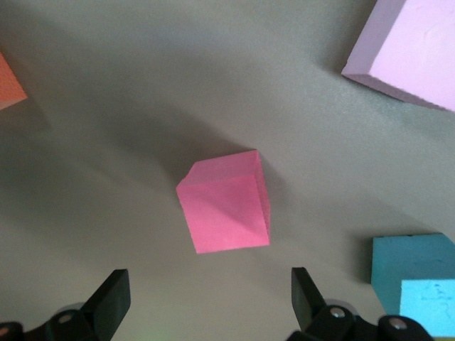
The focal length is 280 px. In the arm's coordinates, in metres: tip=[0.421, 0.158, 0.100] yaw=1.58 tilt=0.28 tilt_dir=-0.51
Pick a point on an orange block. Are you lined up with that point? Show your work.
Orange block: pixel (11, 91)
Where the gripper would land: (222, 230)
Error right in the picture ≈ -0.191 m
Error up in the picture ≈ 0.098 m
Picture right, in the arm's axes = (cos(yaw), sin(yaw)) = (cos(1.58), sin(1.58)) = (-0.009, 1.000)
Picture up, in the arm's axes = (-sin(yaw), cos(yaw)) = (-1.000, -0.009)
Move = error right · picture right + error up · picture up = -0.191 · (-0.009, 1.000) + 0.098 · (-1.000, -0.009) = (-0.096, -0.192) m
New position = tip + move = (0.421, 0.158) + (-0.096, -0.192) = (0.325, -0.034) m
Length of the move = √((-0.096)² + (-0.192)²) = 0.215 m
Lined up (within 0.02 m)? 0.215 ≥ 0.02, so no
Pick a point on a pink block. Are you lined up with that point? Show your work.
Pink block: pixel (223, 197)
Where the gripper would land: (222, 230)
Error right in the picture ≈ 0.002 m
Error up in the picture ≈ 0.028 m
Picture right, in the arm's axes = (cos(yaw), sin(yaw)) = (cos(1.58), sin(1.58)) = (-0.009, 1.000)
Picture up, in the arm's axes = (-sin(yaw), cos(yaw)) = (-1.000, -0.009)
Move = error right · picture right + error up · picture up = 0.002 · (-0.009, 1.000) + 0.028 · (-1.000, -0.009) = (-0.028, 0.002) m
New position = tip + move = (0.421, 0.158) + (-0.028, 0.002) = (0.393, 0.160) m
Length of the move = √((-0.028)² + 0.002²) = 0.028 m
Lined up (within 0.02 m)? 0.028 ≥ 0.02, so no
